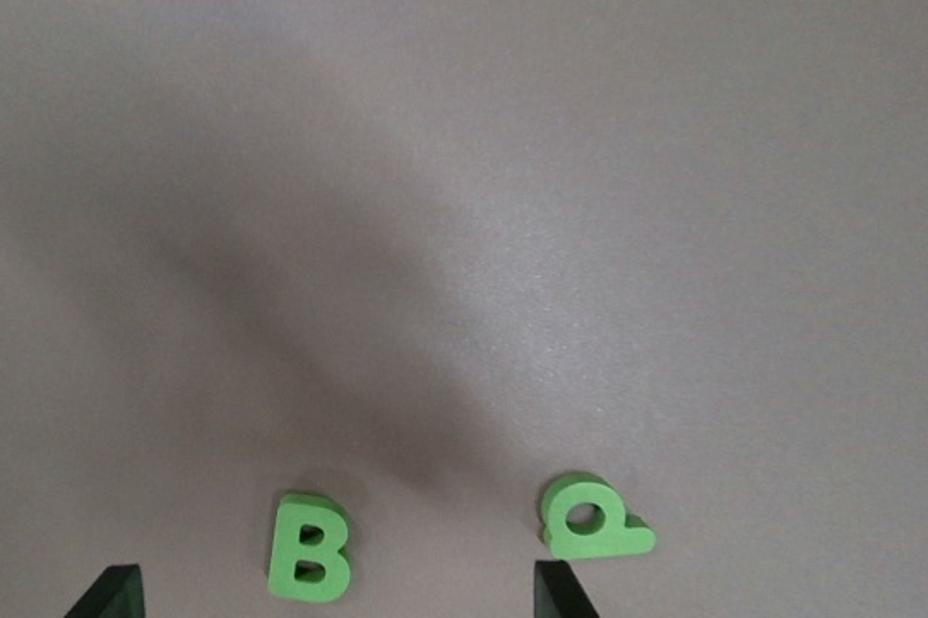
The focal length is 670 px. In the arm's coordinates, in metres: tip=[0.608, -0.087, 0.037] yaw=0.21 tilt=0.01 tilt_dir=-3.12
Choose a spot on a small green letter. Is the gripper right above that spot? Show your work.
Small green letter: at (309, 569)
Spot straight below the gripper: (348, 513)
Error right in the picture ≈ -0.012 m
Error up in the picture ≈ -0.019 m
Picture right, in the arm's axes = (cos(yaw), sin(yaw)) = (cos(0.21), sin(0.21)) = (0.978, 0.208)
Picture up, in the arm's axes = (-sin(yaw), cos(yaw)) = (-0.208, 0.978)
Move = error right · picture right + error up · picture up = -0.012 · (0.978, 0.208) + (-0.019) · (-0.208, 0.978) = (-0.008, -0.021) m
Target = tip + move = (0.608, -0.087) + (-0.008, -0.021) = (0.600, -0.108) m
Length of the move = √((-0.008)² + (-0.021)²) = 0.022 m
Lined up (within 0.02 m)? 0.022 ≥ 0.02, so no
